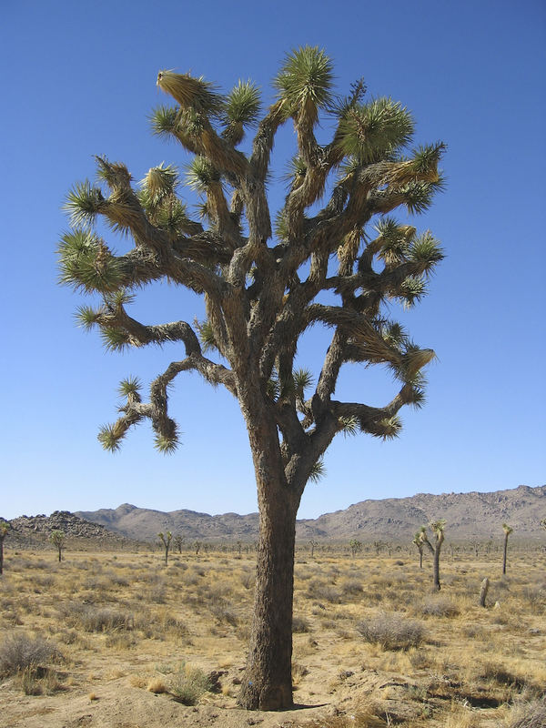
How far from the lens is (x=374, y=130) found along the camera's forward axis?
7.16 m

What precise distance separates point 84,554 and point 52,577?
25.1m

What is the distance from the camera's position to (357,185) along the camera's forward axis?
25.4 feet

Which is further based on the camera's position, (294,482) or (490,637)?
(490,637)

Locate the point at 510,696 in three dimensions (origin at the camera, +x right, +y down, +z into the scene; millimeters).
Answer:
(3481, 4884, 8258)

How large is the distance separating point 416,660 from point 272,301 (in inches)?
298

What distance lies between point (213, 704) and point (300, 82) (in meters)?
8.32

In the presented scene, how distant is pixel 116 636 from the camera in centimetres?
1286

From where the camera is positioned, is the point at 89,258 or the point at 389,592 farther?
the point at 389,592

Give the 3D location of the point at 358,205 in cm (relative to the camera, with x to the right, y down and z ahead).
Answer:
(120, -222, 786)

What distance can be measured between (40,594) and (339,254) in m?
17.7

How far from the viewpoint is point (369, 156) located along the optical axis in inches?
295

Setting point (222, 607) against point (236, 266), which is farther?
point (222, 607)

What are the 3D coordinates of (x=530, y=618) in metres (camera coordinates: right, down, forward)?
(8.05, 7.96, 17.61)

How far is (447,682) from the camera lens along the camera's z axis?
8.80m

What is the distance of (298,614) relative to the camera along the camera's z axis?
59.3 feet

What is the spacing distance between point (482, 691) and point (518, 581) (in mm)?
23845

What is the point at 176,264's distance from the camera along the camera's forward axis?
293 inches

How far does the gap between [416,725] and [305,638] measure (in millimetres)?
8267

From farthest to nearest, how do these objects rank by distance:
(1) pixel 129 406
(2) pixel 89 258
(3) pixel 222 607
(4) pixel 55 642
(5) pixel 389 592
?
(5) pixel 389 592, (3) pixel 222 607, (4) pixel 55 642, (1) pixel 129 406, (2) pixel 89 258

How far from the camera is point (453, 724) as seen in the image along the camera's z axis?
618cm

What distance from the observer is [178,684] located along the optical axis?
7836 millimetres

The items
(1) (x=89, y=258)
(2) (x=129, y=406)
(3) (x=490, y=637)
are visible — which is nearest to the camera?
(1) (x=89, y=258)
